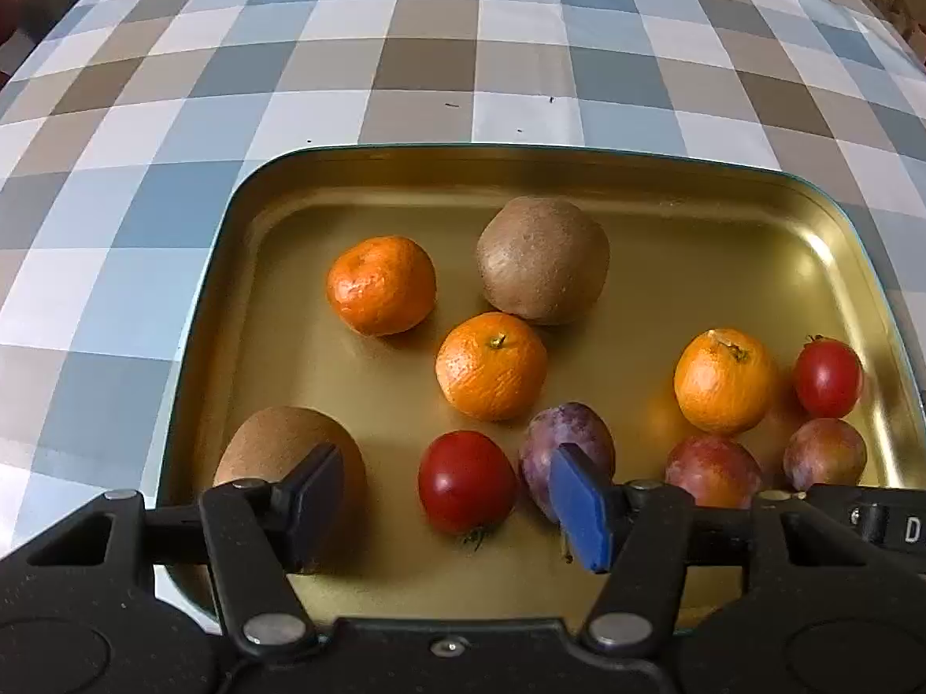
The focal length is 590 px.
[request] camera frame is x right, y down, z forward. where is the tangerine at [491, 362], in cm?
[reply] [1.5, 1.6, 21.5]
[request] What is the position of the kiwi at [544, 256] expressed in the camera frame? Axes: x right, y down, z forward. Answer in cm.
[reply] [3.7, -2.5, 22.6]
